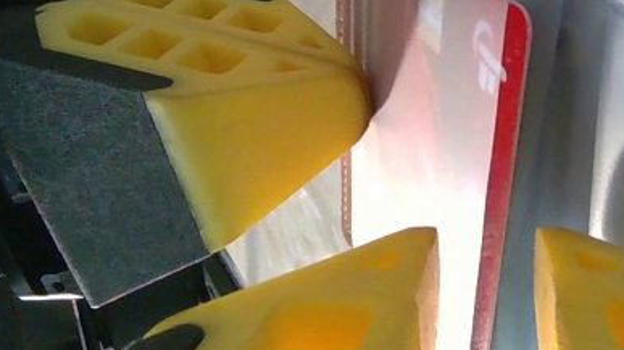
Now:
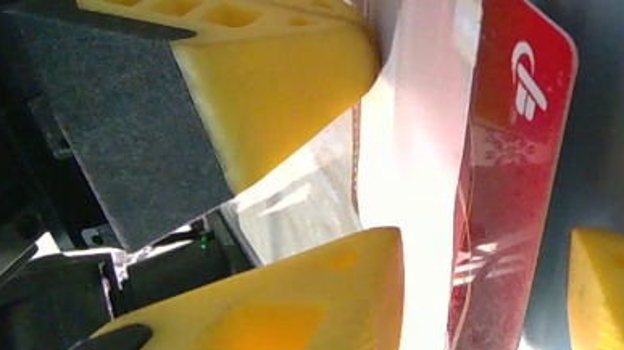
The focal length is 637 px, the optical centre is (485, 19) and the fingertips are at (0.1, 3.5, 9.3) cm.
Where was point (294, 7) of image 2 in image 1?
[281, 46]
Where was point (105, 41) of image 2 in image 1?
[71, 88]
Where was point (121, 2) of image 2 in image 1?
[90, 40]
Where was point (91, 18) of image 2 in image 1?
[55, 61]
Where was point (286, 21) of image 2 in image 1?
[272, 66]
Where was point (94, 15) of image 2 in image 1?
[59, 57]
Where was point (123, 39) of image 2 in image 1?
[91, 87]
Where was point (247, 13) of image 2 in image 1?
[229, 55]
